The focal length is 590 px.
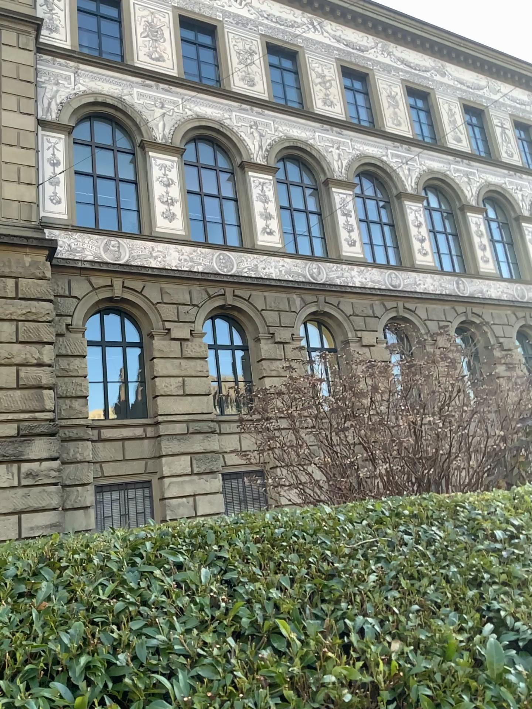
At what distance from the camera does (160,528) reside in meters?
2.08

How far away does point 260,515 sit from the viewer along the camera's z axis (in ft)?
7.44

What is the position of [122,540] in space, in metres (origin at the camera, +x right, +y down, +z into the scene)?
(-0.45, 0.61, 1.87)

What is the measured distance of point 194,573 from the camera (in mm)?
1679

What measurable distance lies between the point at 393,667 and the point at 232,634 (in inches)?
15.2

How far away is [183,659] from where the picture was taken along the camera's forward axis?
4.29 feet

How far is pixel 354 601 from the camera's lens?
1646mm

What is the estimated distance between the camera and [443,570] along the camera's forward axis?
1835 mm

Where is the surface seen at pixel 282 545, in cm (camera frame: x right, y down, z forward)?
(6, 65, 192)

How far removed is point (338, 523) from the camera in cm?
217

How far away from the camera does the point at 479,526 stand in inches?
86.3

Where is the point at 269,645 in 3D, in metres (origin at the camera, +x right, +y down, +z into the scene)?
(0.01, 0.72, 1.42)

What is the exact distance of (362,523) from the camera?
218 centimetres

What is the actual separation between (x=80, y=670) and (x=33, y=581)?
0.35 m
